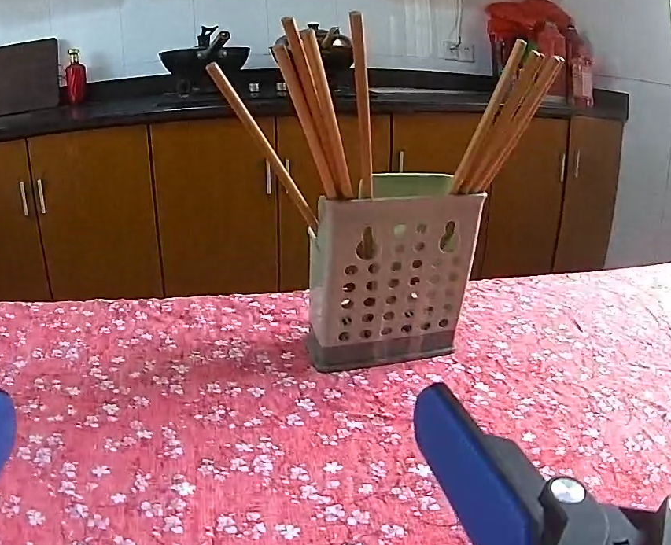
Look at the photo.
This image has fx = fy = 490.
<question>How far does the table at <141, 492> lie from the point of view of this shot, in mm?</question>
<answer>248</answer>
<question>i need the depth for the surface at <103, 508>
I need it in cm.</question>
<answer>23.1</answer>
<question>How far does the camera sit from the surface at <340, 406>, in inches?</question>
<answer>13.6</answer>
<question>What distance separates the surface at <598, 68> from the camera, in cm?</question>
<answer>187.8</answer>
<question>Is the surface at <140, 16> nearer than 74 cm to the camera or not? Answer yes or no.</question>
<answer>No.</answer>
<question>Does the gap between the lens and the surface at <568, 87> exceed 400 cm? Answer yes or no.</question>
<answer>No.</answer>
